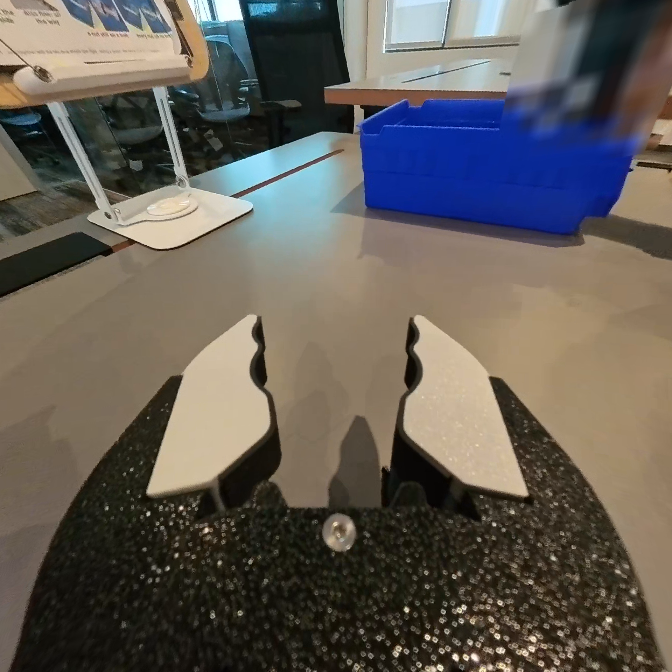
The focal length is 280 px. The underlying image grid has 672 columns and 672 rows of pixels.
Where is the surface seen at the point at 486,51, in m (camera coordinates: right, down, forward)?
(1.549, -2.920, 2.899)

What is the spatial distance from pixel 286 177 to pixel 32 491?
0.554 m

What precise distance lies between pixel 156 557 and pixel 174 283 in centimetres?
31.4

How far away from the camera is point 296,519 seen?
51mm

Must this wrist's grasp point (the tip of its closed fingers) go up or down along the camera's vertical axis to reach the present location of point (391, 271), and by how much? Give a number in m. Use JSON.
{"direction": "up", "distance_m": 0.061}

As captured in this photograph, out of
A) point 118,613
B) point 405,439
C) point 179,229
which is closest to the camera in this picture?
point 118,613

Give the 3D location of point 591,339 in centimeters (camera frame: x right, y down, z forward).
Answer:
(20.6, 0.3, 22.7)

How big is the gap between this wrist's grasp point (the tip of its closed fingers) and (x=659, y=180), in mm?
642

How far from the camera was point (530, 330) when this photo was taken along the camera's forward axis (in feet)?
0.776

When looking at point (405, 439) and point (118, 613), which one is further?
point (405, 439)

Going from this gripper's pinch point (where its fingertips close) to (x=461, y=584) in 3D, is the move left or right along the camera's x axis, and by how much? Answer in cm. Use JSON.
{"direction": "right", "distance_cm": 1.9}

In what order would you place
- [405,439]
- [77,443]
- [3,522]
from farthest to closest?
[77,443], [3,522], [405,439]

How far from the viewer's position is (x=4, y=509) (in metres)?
0.158

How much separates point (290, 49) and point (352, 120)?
1.241ft

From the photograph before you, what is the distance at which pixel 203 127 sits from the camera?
296.3 cm

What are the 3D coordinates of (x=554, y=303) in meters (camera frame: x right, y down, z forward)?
(0.201, -0.030, 0.259)

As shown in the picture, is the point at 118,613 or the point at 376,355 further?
the point at 376,355

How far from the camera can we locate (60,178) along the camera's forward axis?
291.4cm

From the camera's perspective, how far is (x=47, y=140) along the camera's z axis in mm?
3113

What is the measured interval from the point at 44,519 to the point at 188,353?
0.123 m

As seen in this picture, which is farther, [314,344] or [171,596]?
[314,344]

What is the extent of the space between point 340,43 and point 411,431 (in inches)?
71.94

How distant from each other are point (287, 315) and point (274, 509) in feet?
0.720

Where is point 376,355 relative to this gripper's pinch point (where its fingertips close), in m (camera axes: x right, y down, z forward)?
(0.032, 0.024, 0.082)

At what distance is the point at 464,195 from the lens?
356 mm

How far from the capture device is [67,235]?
0.407 metres

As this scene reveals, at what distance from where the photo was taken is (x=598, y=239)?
0.334m
